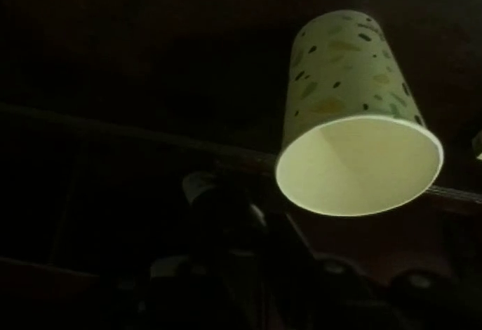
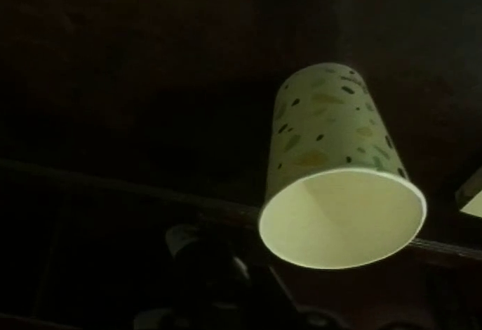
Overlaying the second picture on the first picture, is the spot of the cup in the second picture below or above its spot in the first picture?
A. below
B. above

A

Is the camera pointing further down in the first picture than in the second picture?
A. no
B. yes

B

